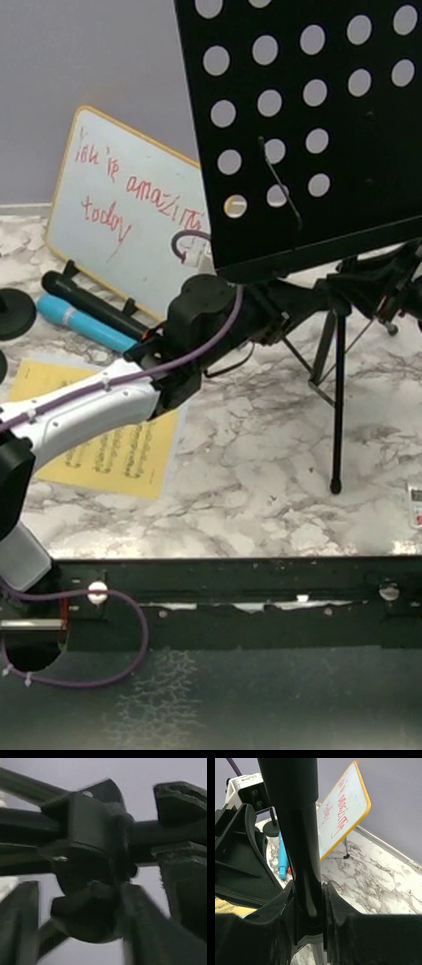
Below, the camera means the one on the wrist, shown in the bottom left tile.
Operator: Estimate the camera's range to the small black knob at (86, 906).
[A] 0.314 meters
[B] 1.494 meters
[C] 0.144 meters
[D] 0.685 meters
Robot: C
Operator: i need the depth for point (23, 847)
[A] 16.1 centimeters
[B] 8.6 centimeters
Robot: A
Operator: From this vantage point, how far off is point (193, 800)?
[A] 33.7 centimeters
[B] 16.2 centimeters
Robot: B
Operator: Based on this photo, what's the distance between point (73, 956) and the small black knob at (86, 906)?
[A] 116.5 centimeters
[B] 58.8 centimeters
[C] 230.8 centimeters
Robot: B
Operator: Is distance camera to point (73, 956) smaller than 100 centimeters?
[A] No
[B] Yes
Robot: B
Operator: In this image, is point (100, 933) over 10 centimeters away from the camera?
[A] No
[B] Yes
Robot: B
